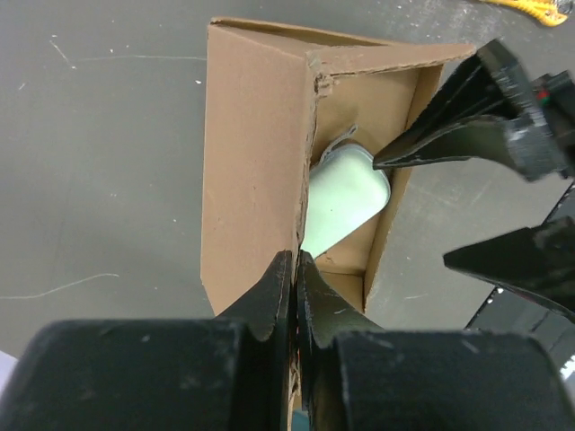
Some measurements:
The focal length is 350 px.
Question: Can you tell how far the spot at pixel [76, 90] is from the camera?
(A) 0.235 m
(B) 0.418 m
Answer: (B) 0.418 m

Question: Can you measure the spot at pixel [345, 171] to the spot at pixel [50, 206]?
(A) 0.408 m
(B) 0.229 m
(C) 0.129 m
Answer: (A) 0.408 m

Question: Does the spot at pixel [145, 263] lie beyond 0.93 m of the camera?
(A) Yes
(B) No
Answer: (B) No

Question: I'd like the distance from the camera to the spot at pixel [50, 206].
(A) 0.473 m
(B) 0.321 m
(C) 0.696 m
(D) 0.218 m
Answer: (A) 0.473 m

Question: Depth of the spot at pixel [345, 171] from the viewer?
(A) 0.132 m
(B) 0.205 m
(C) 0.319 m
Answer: (C) 0.319 m

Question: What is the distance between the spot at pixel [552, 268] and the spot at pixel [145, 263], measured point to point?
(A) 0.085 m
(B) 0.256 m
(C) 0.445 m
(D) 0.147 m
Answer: (C) 0.445 m

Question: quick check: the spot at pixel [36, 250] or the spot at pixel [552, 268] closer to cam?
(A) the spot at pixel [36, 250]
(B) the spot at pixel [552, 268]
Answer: (B) the spot at pixel [552, 268]

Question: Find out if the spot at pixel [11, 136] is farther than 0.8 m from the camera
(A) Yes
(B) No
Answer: (B) No

